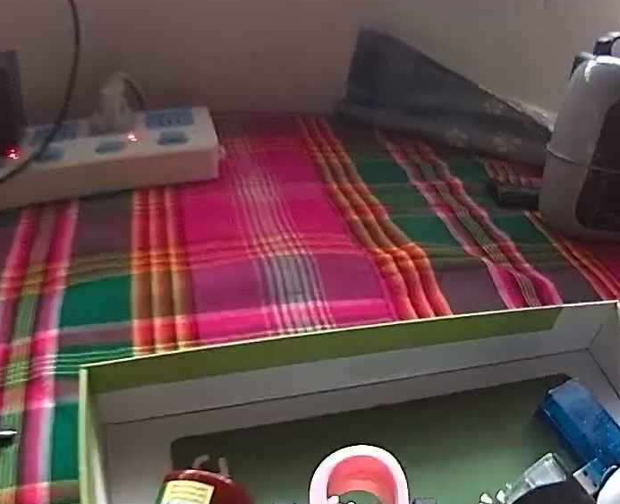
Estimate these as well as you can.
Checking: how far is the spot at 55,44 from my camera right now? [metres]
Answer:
About 0.378 metres.
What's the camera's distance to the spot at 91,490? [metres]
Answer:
About 0.146 metres.
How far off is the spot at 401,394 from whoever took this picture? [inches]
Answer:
About 8.8 inches.
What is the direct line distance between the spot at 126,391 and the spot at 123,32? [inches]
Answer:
About 12.2 inches.
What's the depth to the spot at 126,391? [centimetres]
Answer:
About 19.0 centimetres.
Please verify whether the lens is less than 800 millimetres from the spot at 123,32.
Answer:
Yes.
